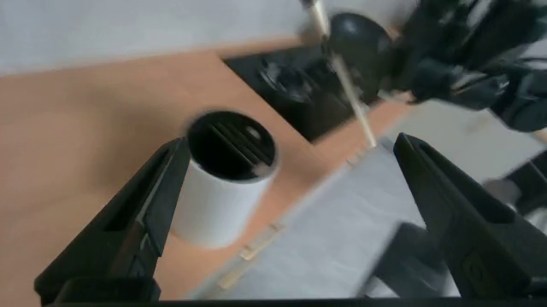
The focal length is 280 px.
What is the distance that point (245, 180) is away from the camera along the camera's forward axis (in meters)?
0.357

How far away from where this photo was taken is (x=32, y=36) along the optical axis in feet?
1.872

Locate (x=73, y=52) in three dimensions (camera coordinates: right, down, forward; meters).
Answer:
(-0.459, -0.246, 0.636)

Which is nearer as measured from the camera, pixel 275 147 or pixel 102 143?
pixel 275 147

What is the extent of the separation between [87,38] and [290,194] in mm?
601

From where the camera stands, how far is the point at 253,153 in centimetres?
39.5

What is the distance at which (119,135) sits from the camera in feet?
1.812

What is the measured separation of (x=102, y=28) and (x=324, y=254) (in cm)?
139.3

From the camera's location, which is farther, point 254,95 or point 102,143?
point 254,95

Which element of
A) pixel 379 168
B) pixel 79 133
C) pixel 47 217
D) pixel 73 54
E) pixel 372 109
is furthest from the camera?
pixel 379 168

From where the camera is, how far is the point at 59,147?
19.19 inches

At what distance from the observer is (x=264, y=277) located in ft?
4.239

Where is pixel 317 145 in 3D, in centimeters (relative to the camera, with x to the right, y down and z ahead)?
(13.2, -3.7, 81.3)

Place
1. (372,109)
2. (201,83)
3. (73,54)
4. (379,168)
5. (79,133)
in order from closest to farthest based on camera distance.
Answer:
(79,133) < (73,54) < (201,83) < (372,109) < (379,168)

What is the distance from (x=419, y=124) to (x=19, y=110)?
7.138 feet

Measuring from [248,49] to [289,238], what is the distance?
961mm

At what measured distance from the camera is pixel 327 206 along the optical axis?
1.724 metres

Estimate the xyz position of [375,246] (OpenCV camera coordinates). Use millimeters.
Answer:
(644, 548, 1722)

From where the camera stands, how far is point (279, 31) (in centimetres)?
115.1

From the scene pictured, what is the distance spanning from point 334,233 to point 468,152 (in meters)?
1.106

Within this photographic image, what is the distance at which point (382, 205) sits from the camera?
6.398 ft

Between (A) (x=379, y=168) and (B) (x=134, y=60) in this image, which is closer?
(B) (x=134, y=60)

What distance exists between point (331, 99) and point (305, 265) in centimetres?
87.5
